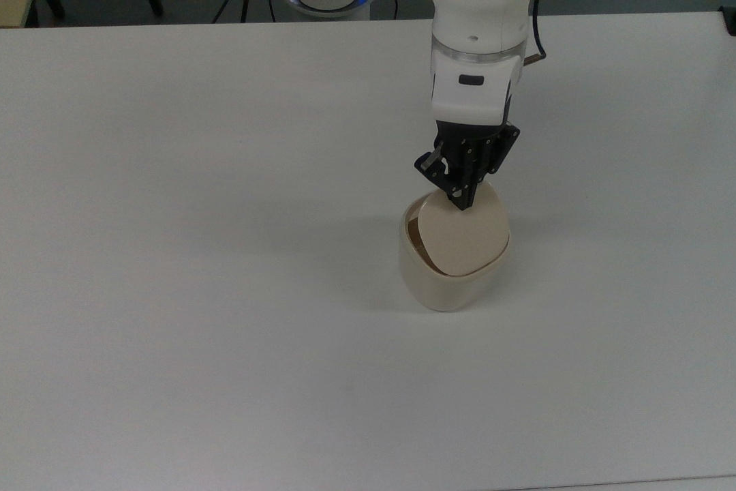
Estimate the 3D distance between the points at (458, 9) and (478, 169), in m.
0.205
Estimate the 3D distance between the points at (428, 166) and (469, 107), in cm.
12.5
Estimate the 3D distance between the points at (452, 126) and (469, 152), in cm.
4.5
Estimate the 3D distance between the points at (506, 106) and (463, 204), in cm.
14.8
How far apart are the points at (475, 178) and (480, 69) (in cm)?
17.6
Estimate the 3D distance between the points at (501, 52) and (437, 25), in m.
0.062
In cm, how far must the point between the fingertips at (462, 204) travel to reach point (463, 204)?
1.8
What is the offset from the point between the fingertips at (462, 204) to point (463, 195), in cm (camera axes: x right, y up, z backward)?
-0.3, 0.8, 2.7
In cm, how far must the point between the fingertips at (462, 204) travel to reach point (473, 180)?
4.6
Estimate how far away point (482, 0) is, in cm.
49.3
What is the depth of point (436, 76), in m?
0.537
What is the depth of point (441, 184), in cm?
66.1
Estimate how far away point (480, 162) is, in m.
0.668
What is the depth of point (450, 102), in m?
0.524
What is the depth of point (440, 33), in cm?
54.0
